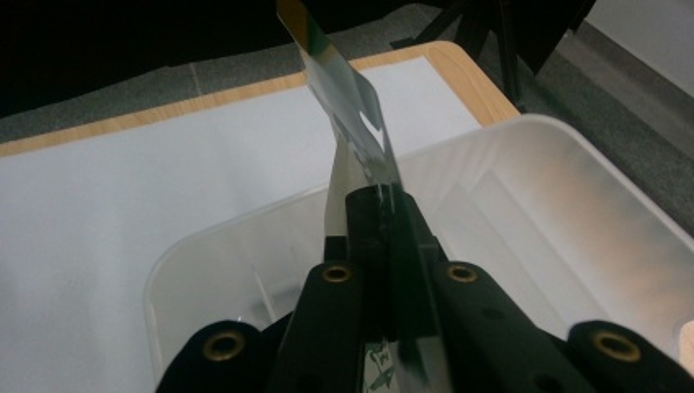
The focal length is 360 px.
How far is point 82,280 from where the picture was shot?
0.238m

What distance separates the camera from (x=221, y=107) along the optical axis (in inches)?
12.82

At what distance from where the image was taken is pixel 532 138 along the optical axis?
20.7 cm

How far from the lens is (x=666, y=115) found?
1.204 metres

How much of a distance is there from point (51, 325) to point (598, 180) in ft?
1.102

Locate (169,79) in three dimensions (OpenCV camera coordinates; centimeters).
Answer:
(-60.0, -39.6, 120.1)

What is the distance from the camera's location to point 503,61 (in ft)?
3.670

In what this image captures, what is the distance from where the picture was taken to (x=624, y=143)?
3.812 ft

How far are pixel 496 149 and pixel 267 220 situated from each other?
0.458 feet

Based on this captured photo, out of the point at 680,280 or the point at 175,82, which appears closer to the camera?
the point at 680,280

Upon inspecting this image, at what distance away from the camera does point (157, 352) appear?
137 mm

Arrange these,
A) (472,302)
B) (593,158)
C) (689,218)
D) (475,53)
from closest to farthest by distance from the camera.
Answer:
(472,302) < (593,158) < (689,218) < (475,53)

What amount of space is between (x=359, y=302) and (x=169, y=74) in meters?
1.370

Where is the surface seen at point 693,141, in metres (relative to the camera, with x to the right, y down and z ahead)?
(1.128, -0.177, 1.152)

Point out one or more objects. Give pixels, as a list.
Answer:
- packet (347, 105)

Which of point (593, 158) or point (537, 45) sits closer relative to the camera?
point (593, 158)

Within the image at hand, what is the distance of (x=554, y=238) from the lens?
219 mm

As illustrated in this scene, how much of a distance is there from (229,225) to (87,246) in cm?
15.8
